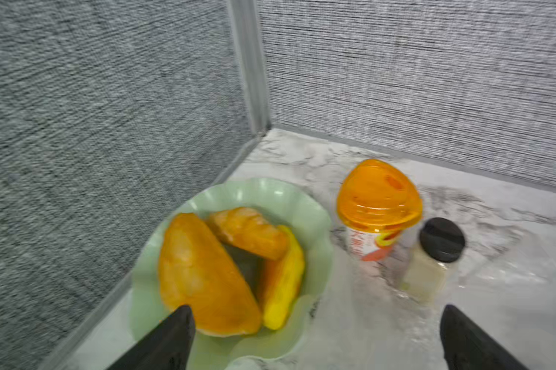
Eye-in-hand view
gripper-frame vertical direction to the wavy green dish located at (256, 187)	down
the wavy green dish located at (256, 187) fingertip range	11 inches
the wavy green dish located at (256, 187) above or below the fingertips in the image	above
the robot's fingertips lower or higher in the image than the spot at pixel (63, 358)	higher
